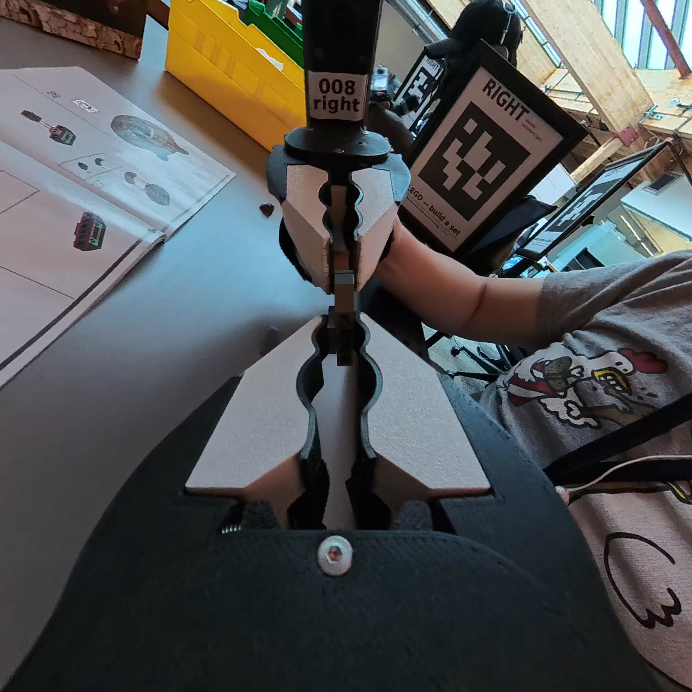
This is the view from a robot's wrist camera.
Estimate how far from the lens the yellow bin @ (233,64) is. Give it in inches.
17 in
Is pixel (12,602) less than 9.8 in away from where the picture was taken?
yes
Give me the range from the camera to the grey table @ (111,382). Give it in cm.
16 cm
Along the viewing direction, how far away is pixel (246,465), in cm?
7 cm
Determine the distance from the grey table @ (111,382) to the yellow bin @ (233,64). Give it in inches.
20 in
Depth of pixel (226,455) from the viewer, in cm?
7 cm
